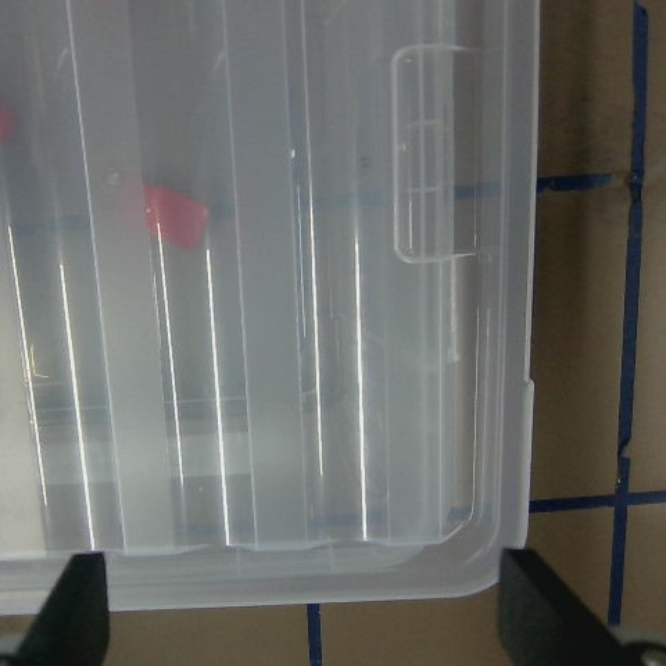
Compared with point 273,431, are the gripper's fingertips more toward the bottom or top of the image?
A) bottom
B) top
A)
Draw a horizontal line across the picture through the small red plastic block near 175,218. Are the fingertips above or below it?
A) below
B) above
A)
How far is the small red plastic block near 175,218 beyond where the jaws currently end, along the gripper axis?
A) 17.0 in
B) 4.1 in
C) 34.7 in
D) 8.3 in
D)
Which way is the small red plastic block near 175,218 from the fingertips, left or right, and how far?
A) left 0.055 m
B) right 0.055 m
A)
